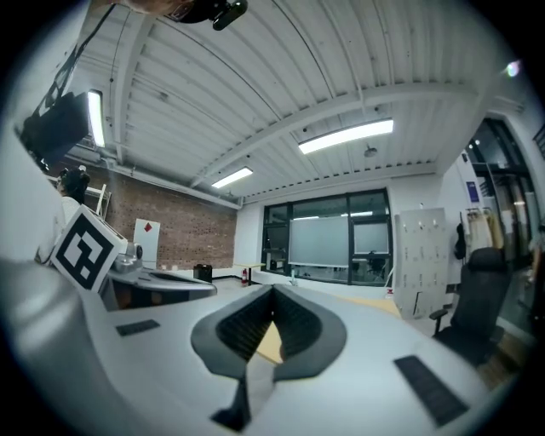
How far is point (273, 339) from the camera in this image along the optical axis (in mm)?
515

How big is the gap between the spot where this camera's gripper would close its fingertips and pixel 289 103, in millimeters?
1798

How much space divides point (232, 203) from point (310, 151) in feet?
10.054

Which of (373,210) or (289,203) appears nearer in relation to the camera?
(373,210)

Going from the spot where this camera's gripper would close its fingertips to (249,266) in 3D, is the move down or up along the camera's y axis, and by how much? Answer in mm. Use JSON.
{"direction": "down", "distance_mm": 1000}

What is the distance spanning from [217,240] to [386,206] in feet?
15.123

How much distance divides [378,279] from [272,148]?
11.023 ft

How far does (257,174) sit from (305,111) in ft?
6.101

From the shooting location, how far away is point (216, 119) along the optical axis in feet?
4.592

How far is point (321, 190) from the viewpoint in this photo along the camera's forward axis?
9.579 ft

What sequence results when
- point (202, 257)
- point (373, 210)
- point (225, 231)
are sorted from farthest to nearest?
point (225, 231) > point (202, 257) > point (373, 210)

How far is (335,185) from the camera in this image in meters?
2.655

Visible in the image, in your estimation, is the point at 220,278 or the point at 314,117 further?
the point at 220,278

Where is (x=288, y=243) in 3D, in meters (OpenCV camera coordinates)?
(0.399, 0.630, 3.516)

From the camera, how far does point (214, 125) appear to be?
4.907 ft

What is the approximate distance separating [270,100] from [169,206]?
3215mm

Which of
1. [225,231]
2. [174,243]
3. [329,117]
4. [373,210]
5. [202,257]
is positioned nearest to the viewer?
[329,117]

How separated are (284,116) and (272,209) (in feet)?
9.738

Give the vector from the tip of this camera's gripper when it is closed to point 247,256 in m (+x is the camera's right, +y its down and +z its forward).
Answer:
(-0.822, 1.080, 3.772)

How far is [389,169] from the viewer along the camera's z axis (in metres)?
2.000

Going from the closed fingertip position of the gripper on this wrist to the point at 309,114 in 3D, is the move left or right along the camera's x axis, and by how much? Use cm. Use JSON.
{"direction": "right", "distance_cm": 40.6}

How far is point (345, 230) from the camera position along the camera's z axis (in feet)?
8.985

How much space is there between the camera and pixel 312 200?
11.122 feet

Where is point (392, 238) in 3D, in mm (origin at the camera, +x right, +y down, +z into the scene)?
(2402, 370, 2027)

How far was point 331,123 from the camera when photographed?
1.401m

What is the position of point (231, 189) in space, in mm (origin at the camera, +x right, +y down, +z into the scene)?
(-1298, -945, 3729)

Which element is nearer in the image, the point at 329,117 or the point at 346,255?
the point at 329,117
